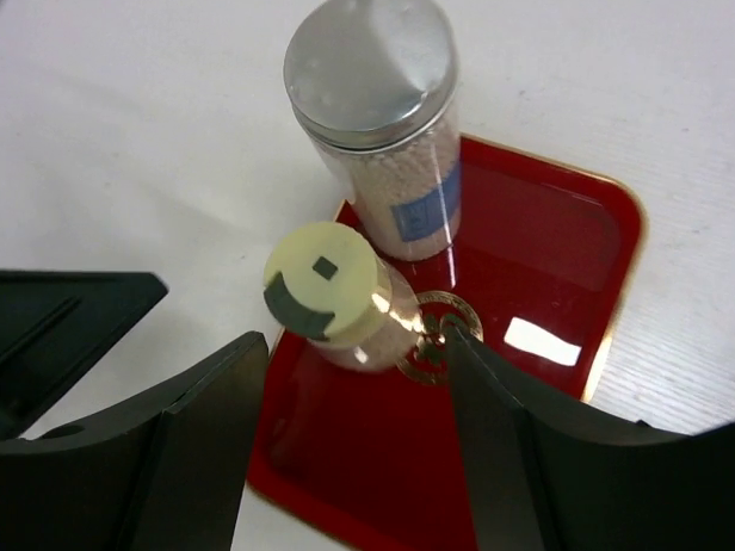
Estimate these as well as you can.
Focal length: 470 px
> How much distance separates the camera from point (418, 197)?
It's about 20.1 cm away.
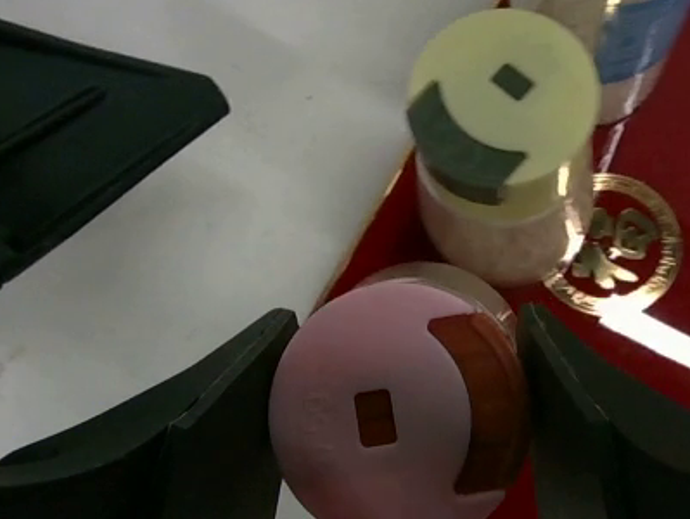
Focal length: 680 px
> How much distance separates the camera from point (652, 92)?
It's about 25.6 cm away.
